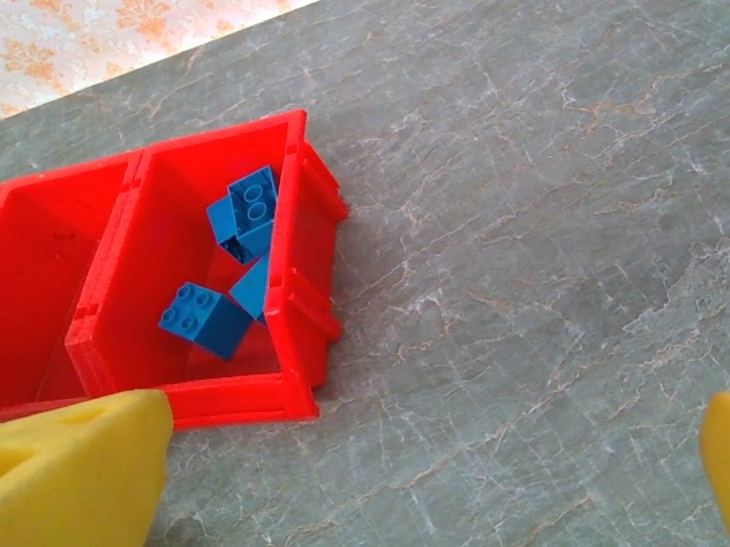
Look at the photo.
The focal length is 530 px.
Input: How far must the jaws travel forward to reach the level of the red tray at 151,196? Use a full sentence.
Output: To be level with the red tray at 151,196, the gripper must still advance 24.6 centimeters.
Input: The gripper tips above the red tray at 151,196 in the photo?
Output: No.
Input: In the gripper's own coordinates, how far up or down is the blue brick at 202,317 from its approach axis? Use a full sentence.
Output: The up/down offset of the blue brick at 202,317 from the tool axis, in gripper coordinates, is 11.9 centimeters down.
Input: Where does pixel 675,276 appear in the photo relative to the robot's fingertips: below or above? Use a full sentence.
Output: In the photo, pixel 675,276 is above the robot's fingertips.
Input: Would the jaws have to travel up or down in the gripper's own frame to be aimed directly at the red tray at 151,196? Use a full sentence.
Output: In the gripper's own frame, the vertical direction toward the red tray at 151,196 is down.
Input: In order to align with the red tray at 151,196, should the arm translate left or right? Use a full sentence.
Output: In this image, the red tray at 151,196 sits on the gripper's left.
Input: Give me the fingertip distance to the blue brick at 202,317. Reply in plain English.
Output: Distance from the fingertips to the blue brick at 202,317: 26.5 centimeters.
